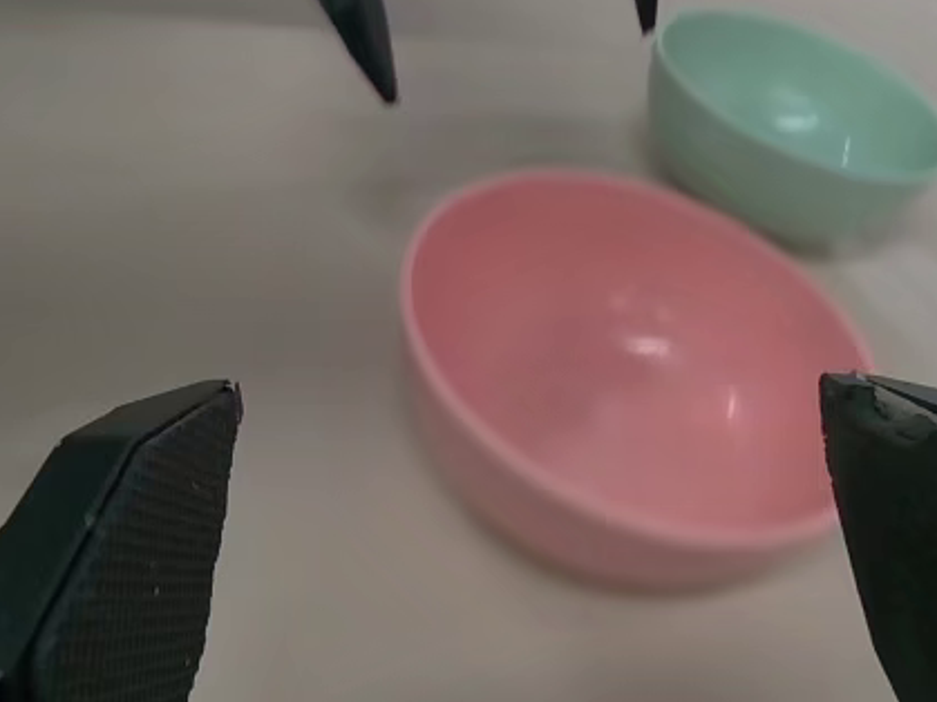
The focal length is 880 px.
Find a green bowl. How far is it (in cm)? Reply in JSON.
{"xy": [772, 103], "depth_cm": 42.5}
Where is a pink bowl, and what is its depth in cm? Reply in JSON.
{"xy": [620, 356], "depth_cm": 28.9}
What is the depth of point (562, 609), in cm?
22.6
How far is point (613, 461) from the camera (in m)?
0.260
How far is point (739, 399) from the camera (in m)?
0.279
